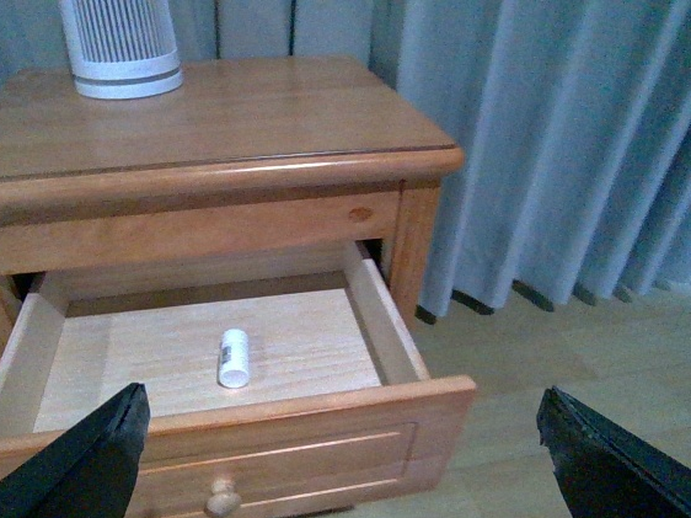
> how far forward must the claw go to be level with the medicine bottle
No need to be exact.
12 inches
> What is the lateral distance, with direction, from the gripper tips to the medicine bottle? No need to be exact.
left: 3 inches
